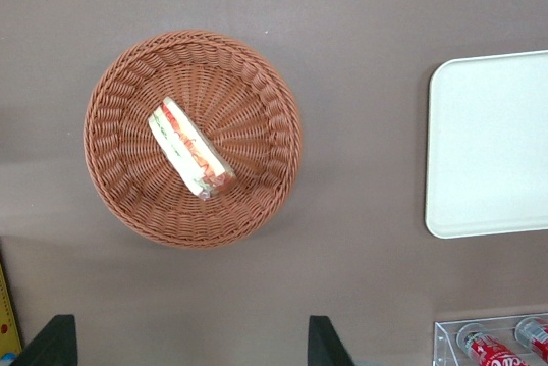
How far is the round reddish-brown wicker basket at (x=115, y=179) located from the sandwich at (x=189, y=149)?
14.0 cm

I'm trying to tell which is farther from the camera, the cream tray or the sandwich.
the cream tray

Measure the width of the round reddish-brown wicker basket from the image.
29.0 cm

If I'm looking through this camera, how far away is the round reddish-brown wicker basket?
56.4 cm

